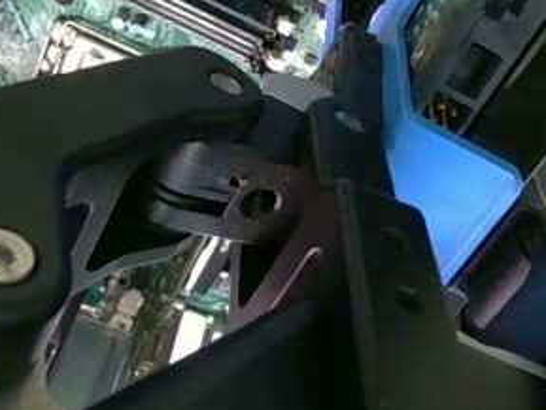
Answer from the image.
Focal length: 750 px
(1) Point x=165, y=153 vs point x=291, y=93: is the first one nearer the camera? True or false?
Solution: True.
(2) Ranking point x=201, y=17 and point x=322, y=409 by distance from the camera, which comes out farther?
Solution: Point x=201, y=17.
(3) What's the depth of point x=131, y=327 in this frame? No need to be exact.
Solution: 0.47m.
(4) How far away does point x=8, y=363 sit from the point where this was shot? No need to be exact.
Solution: 0.07m.
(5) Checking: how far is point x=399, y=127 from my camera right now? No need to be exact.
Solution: 0.13m.
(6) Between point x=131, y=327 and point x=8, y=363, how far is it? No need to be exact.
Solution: 0.41m.
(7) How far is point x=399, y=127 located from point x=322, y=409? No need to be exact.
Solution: 0.07m.
